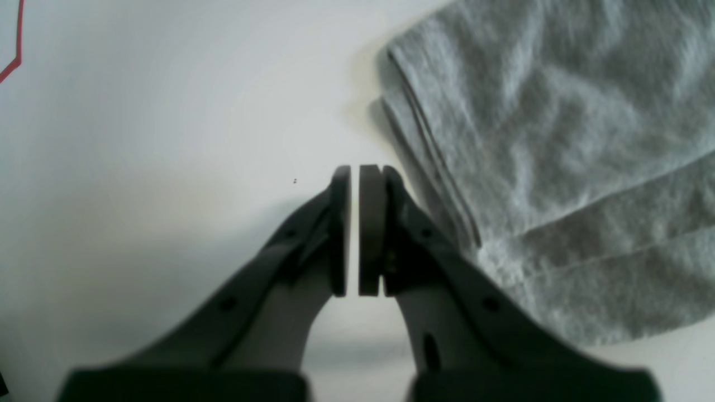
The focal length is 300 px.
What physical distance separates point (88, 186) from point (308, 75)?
214 mm

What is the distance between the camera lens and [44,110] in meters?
0.26

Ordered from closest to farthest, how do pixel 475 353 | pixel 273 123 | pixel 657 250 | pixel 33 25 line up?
pixel 475 353, pixel 657 250, pixel 273 123, pixel 33 25

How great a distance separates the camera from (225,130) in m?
0.20

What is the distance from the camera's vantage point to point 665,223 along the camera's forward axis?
12.7 centimetres

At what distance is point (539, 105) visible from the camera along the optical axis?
5.45 inches

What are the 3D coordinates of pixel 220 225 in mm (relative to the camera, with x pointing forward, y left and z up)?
(207, 97, -14)

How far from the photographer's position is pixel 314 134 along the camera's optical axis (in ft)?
0.57

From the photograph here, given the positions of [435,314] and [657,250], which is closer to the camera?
[435,314]

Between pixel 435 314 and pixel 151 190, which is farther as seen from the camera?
pixel 151 190

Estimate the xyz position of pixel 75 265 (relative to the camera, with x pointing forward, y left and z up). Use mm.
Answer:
(255, 245, -52)

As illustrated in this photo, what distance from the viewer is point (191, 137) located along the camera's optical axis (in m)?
0.21

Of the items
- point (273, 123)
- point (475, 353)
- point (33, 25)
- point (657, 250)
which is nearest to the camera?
point (475, 353)

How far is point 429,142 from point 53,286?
347mm

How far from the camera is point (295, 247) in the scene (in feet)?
0.25

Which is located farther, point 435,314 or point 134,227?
point 134,227

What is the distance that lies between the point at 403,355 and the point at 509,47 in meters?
0.17

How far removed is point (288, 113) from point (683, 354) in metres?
0.23

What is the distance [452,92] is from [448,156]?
3.1 centimetres

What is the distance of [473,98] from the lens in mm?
147

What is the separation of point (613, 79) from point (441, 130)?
0.07m

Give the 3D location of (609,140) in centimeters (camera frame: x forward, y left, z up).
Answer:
(13.0, -10.6, 2.8)

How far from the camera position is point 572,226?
0.14 m
